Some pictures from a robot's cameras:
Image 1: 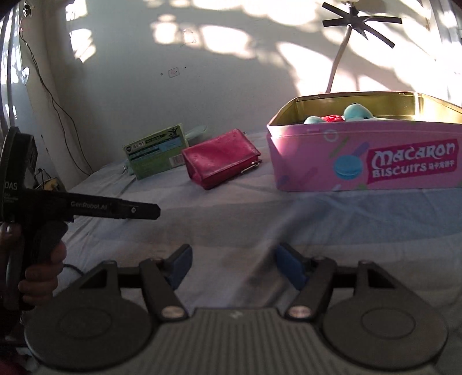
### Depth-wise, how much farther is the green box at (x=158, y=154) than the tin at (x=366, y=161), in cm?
22.0 cm.

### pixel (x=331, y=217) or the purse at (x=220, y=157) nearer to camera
Pixel (x=331, y=217).

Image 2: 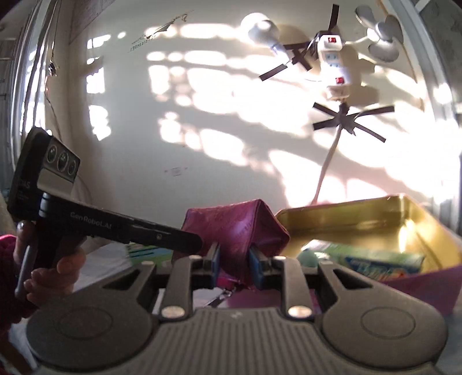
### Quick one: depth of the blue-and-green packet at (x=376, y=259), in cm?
23.2 cm.

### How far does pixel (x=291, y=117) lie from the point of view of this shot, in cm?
50.5 cm.

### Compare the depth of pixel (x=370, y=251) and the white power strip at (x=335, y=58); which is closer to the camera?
Pixel (x=370, y=251).

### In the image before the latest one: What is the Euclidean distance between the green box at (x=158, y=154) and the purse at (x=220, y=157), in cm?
16.8 cm.

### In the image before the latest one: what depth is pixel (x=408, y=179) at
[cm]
16.7 cm.

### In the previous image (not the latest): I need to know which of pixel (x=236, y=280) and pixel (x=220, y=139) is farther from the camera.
Pixel (x=220, y=139).

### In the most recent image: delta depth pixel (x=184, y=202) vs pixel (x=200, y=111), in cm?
9.2 cm.

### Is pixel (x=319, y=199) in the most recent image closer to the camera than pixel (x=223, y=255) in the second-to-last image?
No.

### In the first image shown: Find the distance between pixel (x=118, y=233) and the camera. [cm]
25.2 cm.

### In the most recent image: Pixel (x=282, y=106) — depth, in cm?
50.5 cm.

